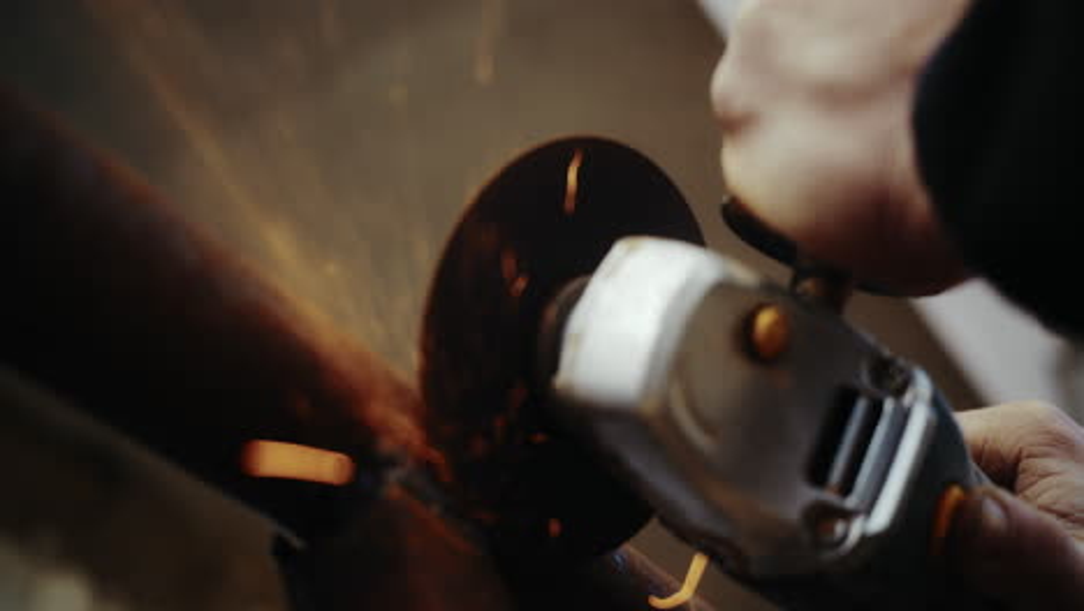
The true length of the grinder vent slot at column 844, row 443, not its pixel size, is 0.029 meters.
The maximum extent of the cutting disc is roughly 0.117 meters.
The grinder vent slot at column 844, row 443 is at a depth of 0.368 meters.
